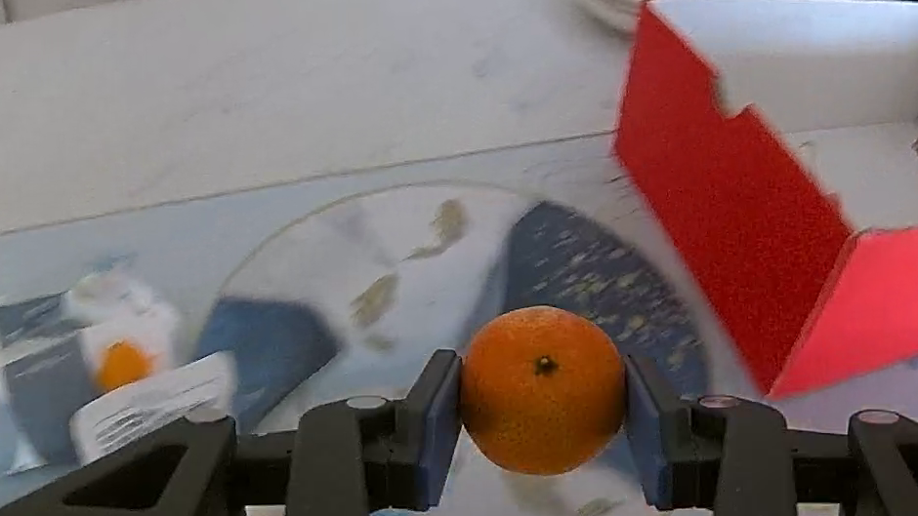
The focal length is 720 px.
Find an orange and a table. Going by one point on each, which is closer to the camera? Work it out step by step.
Orange: at (543, 389), depth ≈ 12.2 cm
Table: at (159, 91), depth ≈ 47.1 cm
Compare the depths: 12.2 < 47.1
Answer: orange
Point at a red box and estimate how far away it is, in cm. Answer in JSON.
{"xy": [755, 217], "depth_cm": 31.8}
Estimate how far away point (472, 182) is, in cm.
43.1
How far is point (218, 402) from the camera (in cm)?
23.2
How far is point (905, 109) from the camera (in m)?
0.516
